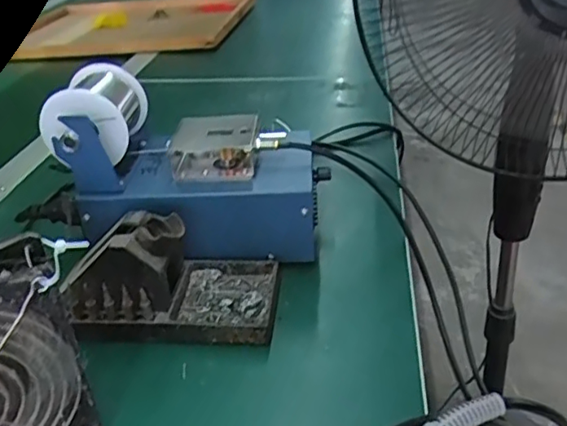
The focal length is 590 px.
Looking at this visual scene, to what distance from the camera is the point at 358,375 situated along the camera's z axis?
1.195 feet

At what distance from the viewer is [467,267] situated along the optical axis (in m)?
1.728

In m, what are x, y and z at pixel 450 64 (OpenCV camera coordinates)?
(0.182, -0.162, 0.643)

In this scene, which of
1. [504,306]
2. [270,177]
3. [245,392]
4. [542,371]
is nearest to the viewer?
[245,392]

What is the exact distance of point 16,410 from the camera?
0.966 feet

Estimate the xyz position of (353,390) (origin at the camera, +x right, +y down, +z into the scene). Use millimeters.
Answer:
(43, 109, 361)

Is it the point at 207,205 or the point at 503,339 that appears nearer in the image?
the point at 207,205

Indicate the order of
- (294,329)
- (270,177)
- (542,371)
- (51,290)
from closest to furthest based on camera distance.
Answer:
(51,290)
(294,329)
(270,177)
(542,371)

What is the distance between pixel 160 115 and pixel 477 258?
1196 mm

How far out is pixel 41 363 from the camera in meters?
0.291

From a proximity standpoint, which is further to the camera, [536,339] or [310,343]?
[536,339]

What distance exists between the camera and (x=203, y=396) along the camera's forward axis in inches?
14.13

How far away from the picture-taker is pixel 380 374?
36.2 cm

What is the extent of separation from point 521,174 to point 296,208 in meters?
0.341

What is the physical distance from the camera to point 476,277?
1.696 metres

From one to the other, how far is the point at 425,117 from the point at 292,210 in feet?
0.942

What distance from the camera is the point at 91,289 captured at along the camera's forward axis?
39.2 cm

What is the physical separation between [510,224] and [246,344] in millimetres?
515

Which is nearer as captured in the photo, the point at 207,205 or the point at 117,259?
the point at 117,259

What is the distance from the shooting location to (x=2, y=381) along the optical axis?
285 mm

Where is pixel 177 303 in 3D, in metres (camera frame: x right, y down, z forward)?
(-0.075, 0.063, 0.413)

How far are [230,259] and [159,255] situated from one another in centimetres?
7.5
